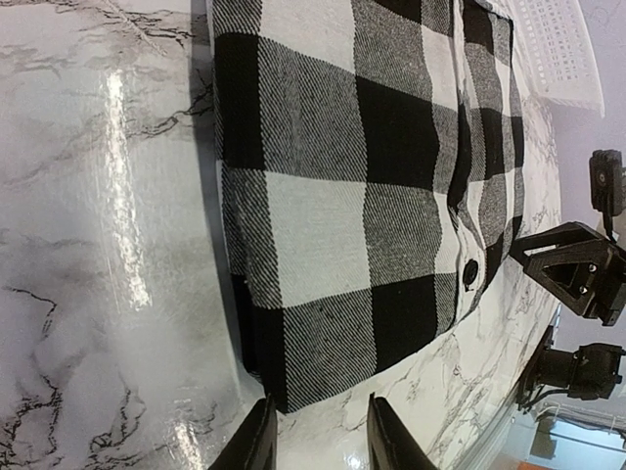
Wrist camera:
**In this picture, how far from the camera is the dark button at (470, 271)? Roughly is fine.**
15 cm

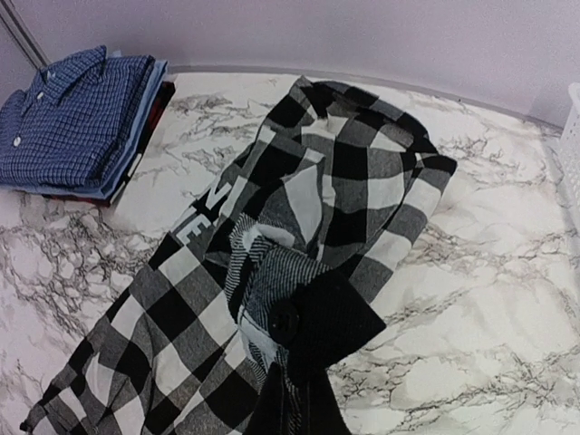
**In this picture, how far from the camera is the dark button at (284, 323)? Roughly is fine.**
8 cm

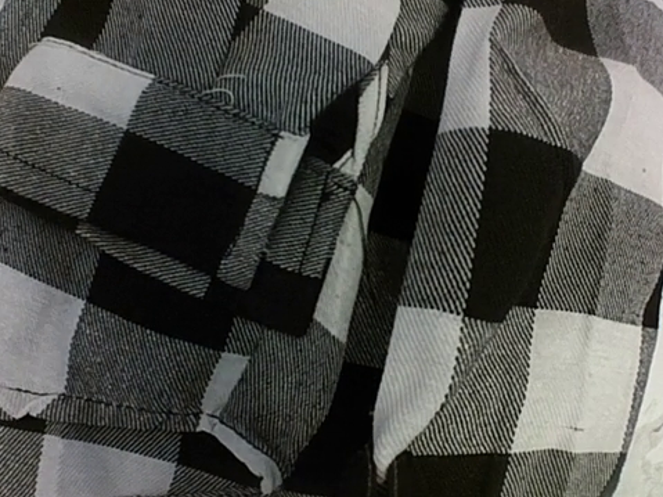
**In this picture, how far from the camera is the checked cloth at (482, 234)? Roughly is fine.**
10 cm

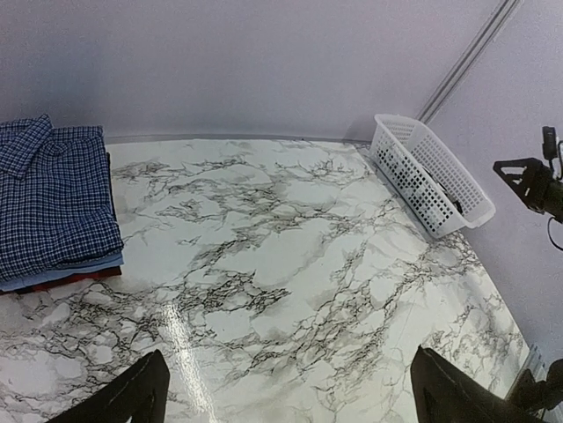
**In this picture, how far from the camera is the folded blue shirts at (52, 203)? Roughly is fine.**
26 cm

